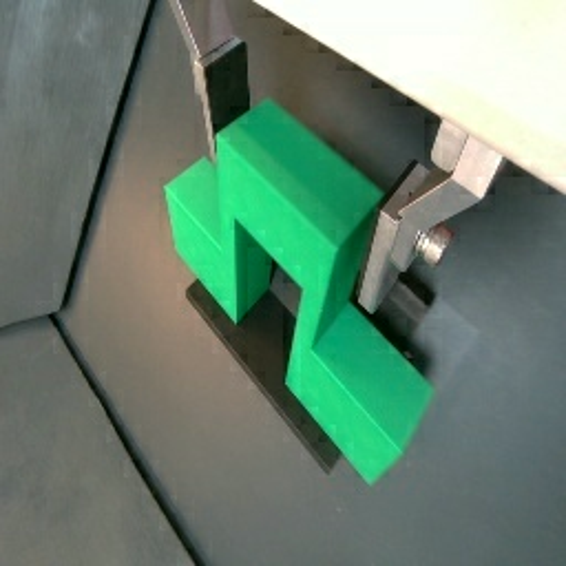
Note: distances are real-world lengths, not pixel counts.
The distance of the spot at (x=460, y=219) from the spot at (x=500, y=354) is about 5.5 cm.
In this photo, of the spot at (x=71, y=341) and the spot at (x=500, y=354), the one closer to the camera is the spot at (x=500, y=354).
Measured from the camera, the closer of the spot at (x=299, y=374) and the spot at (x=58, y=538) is the spot at (x=299, y=374).
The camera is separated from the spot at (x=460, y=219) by 18.0 cm.
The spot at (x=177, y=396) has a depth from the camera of 28.1 cm.
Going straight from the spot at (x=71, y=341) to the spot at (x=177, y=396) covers 14.6 cm.
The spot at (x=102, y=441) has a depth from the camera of 30.7 cm.
